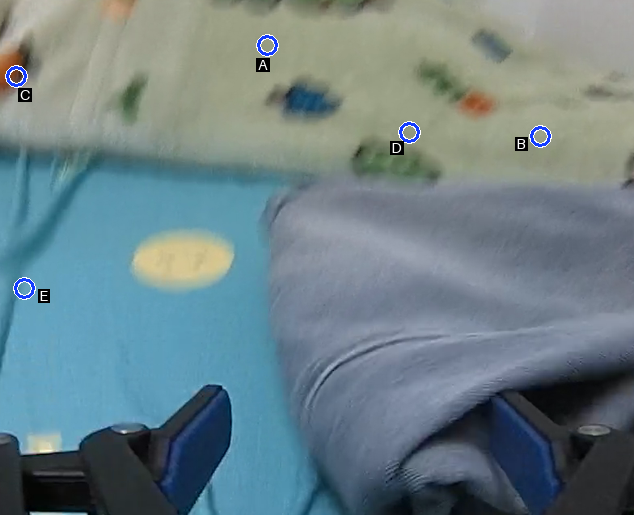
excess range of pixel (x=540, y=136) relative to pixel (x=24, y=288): 17.2 centimeters
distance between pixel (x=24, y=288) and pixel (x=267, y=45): 31.7 centimeters
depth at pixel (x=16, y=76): 50.0 centimeters
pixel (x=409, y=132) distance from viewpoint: 50.8 centimeters
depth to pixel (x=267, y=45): 53.5 centimeters
